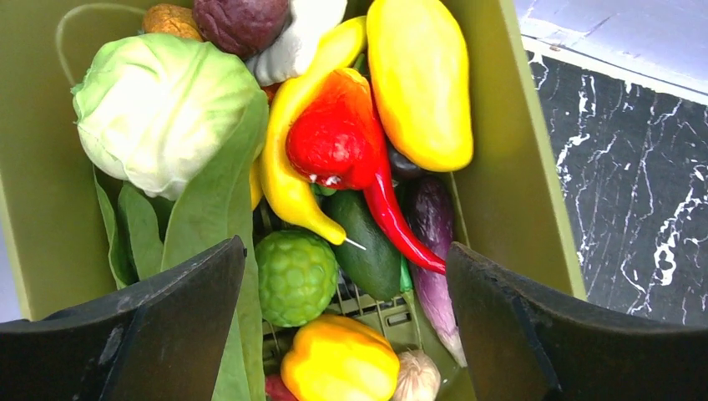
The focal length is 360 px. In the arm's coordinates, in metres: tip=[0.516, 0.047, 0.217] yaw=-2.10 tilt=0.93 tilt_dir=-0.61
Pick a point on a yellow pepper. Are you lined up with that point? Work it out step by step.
Yellow pepper: at (340, 367)
Going straight down, the gripper lands at: (330, 238)
Error right in the image ≈ 0.006 m
Error up in the image ≈ -0.091 m
Image right, in the arm's axes = (cos(yaw), sin(yaw)) = (cos(-2.10), sin(-2.10)) = (-0.505, -0.863)
Image up, in the arm's axes = (-sin(yaw), cos(yaw)) = (0.863, -0.505)
Move = error right × image right + error up × image up = 0.006 × (-0.505, -0.863) + (-0.091) × (0.863, -0.505) = (-0.082, 0.041) m
Target = tip + move = (0.516, 0.047) + (-0.082, 0.041) = (0.434, 0.088) m
Length of the move = √((-0.082)² + 0.041²) = 0.092 m
Lined up (within 0.02 m)? 0.092 ≥ 0.02, so no
